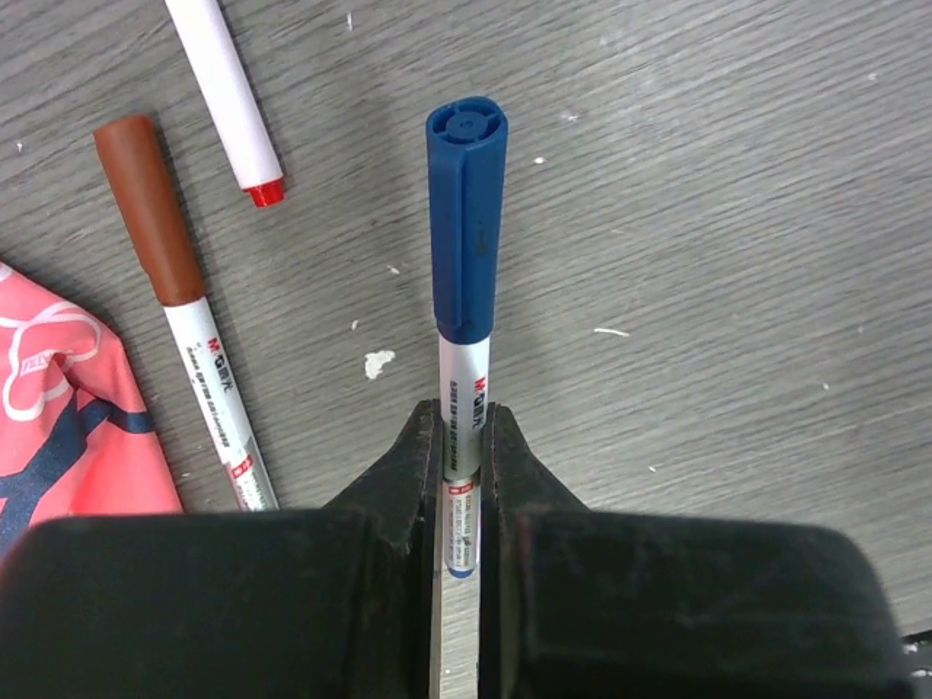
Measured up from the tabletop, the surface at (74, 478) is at 25 mm.
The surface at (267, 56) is 0 mm above the tabletop.
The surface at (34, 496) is 32 mm above the tabletop.
